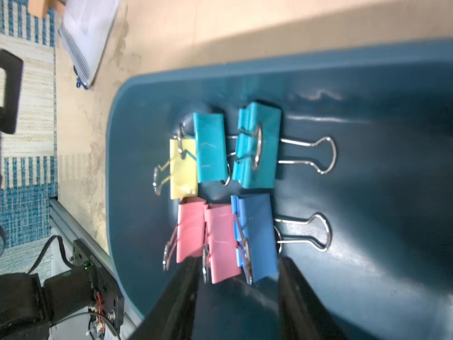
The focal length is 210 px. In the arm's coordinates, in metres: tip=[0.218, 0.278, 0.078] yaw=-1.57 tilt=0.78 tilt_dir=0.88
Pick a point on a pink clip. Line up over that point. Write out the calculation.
Pink clip: at (221, 241)
Going straight down, the gripper lands at: (294, 230)
Gap right in the image ≈ -0.050 m
Gap up in the image ≈ -0.013 m
Image right, in the arm's axes = (cos(yaw), sin(yaw)) = (cos(-1.57), sin(-1.57)) = (0.001, -1.000)
Image up, in the arm's axes = (-sin(yaw), cos(yaw)) = (1.000, 0.001)
Move = gap right × image right + gap up × image up = -0.050 × (0.001, -1.000) + (-0.013) × (1.000, 0.001) = (-0.013, 0.050) m
Goal = tip + move = (0.218, 0.278) + (-0.013, 0.050) = (0.205, 0.328) m
Length of the move = √((-0.013)² + 0.050²) = 0.052 m
Lined up before moving (within 0.02 m)? 0.052 ≥ 0.02, so no
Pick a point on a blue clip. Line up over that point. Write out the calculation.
Blue clip: at (252, 208)
Going straight down, the gripper lands at: (294, 230)
Gap right in the image ≈ -0.023 m
Gap up in the image ≈ 0.014 m
Image right, in the arm's axes = (cos(yaw), sin(yaw)) = (cos(-1.57), sin(-1.57)) = (0.001, -1.000)
Image up, in the arm's axes = (-sin(yaw), cos(yaw)) = (1.000, 0.001)
Move = gap right × image right + gap up × image up = -0.023 × (0.001, -1.000) + 0.014 × (1.000, 0.001) = (0.014, 0.023) m
Goal = tip + move = (0.218, 0.278) + (0.014, 0.023) = (0.232, 0.301) m
Length of the move = √(0.014² + 0.023²) = 0.027 m
Lined up before moving (within 0.02 m)? 0.027 ≥ 0.02, so no
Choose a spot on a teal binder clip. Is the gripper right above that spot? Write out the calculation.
Teal binder clip: at (256, 150)
Going straight down, the gripper lands at: (294, 230)
Gap right in the image ≈ -0.016 m
Gap up in the image ≈ 0.051 m
Image right, in the arm's axes = (cos(yaw), sin(yaw)) = (cos(-1.57), sin(-1.57)) = (0.001, -1.000)
Image up, in the arm's axes = (-sin(yaw), cos(yaw)) = (1.000, 0.001)
Move = gap right × image right + gap up × image up = -0.016 × (0.001, -1.000) + 0.051 × (1.000, 0.001) = (0.051, 0.016) m
Goal = tip + move = (0.218, 0.278) + (0.051, 0.016) = (0.269, 0.294) m
Length of the move = √(0.051² + 0.016²) = 0.053 m
Lined up (within 0.02 m)? 0.053 ≥ 0.02, so no
